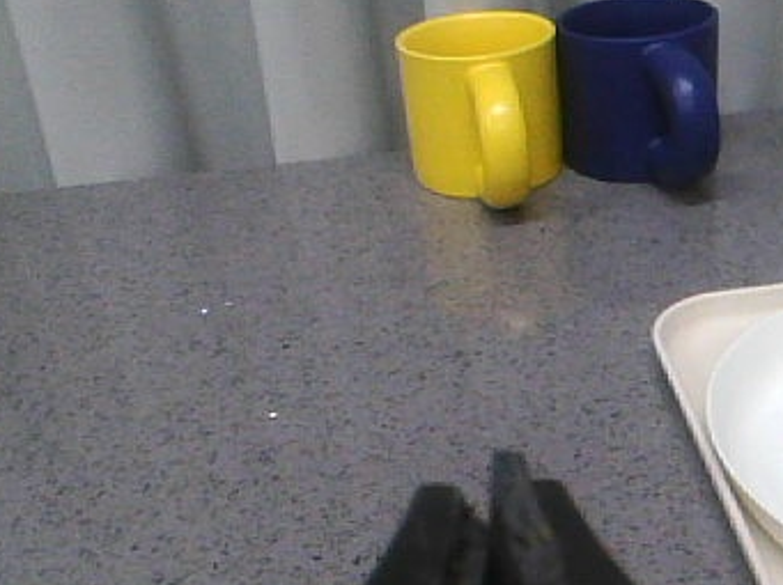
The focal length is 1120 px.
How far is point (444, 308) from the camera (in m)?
0.511
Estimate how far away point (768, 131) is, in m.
0.665
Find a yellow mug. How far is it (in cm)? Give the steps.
Position in the image: (478, 79)
Edges: (407, 115), (556, 105)
Span in the image = sqrt((556 - 407)^2 + (115 - 105)^2) = 149 px
Actual span: about 8.2 cm
Depth = focal length * actual span / span in the image = 1120 * 8.2 / 149 = 61.6 cm
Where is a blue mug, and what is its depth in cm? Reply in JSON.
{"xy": [637, 53], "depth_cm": 57.6}
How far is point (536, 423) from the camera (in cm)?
42.7
